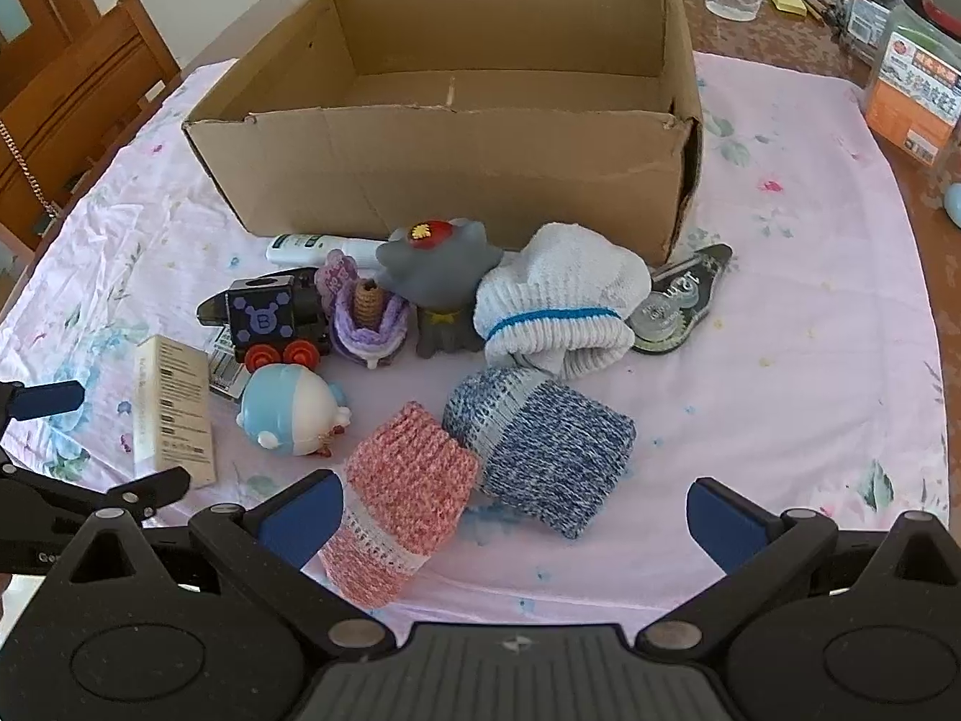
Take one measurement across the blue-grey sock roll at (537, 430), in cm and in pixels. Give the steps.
True size ≈ 5.6 cm
Opposite edges: (500, 500), (563, 384)
Apparent size = √((563 − 500)² + (500 − 384)²) = 132 px
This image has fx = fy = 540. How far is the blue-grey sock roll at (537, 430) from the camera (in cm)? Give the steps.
Depth = focal length × true size / apparent size = 540 × 5.6 / 132 = 22.9 cm
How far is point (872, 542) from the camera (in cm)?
7.7
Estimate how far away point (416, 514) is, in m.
0.204
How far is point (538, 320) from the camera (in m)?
0.232
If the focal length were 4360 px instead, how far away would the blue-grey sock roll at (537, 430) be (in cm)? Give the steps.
Depth = focal length × true size / apparent size = 4360 × 5.6 / 132 = 185.0 cm
